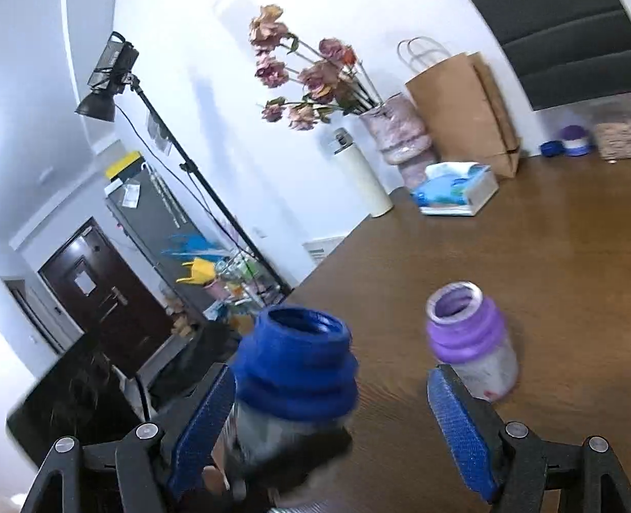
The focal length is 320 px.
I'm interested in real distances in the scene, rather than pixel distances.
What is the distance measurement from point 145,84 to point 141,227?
1.340 meters

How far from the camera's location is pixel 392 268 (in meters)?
0.526

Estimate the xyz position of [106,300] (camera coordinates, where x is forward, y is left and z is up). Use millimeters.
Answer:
(3505, 2813, -522)

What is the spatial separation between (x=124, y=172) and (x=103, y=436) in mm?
3031

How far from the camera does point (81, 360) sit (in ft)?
0.435

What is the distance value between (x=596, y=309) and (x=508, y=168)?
39.6 cm

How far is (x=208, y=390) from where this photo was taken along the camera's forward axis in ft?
0.288

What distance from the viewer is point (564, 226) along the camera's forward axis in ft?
1.067

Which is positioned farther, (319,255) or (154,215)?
(154,215)

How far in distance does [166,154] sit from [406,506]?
245.0cm

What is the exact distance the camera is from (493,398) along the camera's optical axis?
0.683 ft

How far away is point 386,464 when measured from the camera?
22.9 centimetres

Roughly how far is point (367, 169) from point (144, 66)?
1.618 meters

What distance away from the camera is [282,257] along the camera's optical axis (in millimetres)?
1898

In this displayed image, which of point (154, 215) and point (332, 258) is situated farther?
point (154, 215)

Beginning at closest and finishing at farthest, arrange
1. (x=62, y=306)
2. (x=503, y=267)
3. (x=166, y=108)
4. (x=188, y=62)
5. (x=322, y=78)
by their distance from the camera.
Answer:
1. (x=503, y=267)
2. (x=322, y=78)
3. (x=188, y=62)
4. (x=166, y=108)
5. (x=62, y=306)

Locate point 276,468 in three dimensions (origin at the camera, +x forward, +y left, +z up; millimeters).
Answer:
(103, 17, -83)

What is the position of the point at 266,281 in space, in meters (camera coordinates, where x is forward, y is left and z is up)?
(2.112, 0.334, -0.166)

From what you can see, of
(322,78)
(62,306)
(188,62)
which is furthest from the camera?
(62,306)

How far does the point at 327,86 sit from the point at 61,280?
14.157 ft

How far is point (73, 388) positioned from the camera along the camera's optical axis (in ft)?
0.381

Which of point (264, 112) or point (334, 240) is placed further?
point (334, 240)

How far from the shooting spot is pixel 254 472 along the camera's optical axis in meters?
0.104
